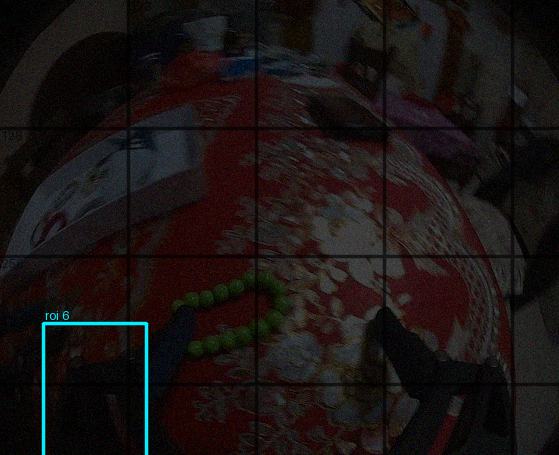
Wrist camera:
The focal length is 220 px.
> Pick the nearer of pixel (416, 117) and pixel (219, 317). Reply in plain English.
Looking at pixel (416, 117) and pixel (219, 317), what sits nearer the lens is pixel (219, 317).
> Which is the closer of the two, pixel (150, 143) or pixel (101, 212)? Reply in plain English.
Depth-wise, of pixel (150, 143) and pixel (101, 212), the nearer is pixel (101, 212).
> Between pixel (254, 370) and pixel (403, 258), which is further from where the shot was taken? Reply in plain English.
Between pixel (403, 258) and pixel (254, 370), the more distant from the lens is pixel (403, 258).
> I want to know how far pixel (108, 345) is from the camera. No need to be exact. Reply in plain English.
The distance between the lens and pixel (108, 345) is 10 centimeters.
